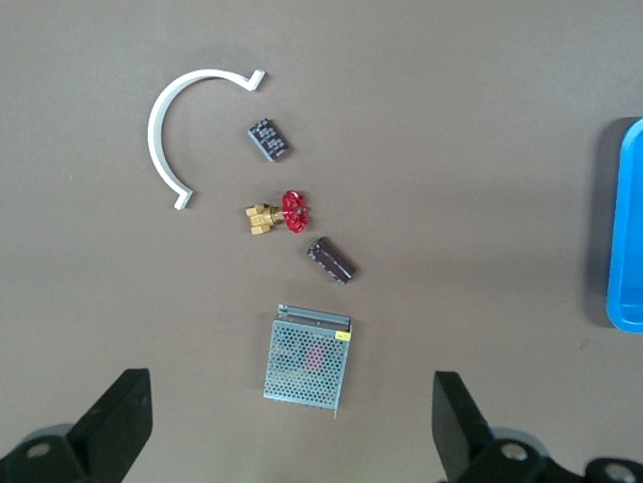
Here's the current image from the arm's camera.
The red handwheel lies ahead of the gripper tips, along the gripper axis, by 40.8 cm.
